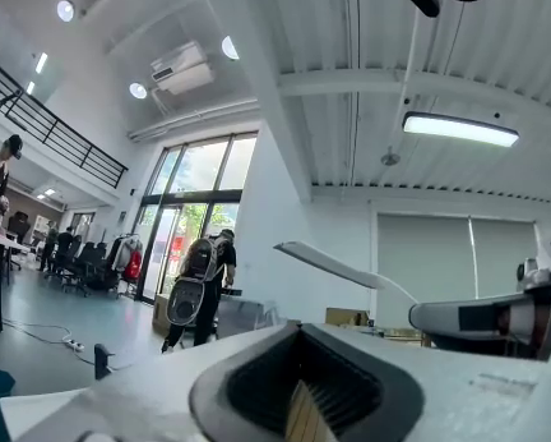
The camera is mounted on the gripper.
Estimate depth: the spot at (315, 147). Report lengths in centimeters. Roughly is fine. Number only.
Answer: 220
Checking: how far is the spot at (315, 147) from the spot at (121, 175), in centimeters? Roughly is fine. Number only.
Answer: 599
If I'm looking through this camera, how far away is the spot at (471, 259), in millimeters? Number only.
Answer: 2079
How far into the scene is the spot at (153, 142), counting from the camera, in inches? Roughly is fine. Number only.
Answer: 205
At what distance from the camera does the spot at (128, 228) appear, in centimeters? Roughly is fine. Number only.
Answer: 440
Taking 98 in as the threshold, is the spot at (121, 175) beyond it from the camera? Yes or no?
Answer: Yes
